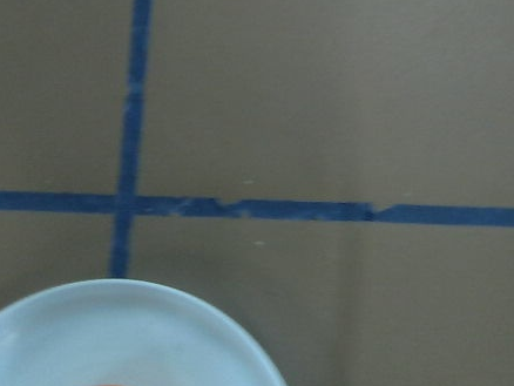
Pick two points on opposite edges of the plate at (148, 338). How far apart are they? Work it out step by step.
True size ≈ 5.3 cm
Edges: (109, 279), (109, 383)
Size in pixels = 383 - 279 = 104 px
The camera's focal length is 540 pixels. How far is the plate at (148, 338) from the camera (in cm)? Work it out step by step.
Depth = focal length · true size / size in pixels = 540 · 5.3 / 104 = 27.5 cm
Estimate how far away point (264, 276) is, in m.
0.278
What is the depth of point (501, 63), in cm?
30.0
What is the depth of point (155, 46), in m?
0.296
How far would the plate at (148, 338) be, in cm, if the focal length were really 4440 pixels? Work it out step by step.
Depth = focal length · true size / size in pixels = 4440 · 5.3 / 104 = 226.3 cm
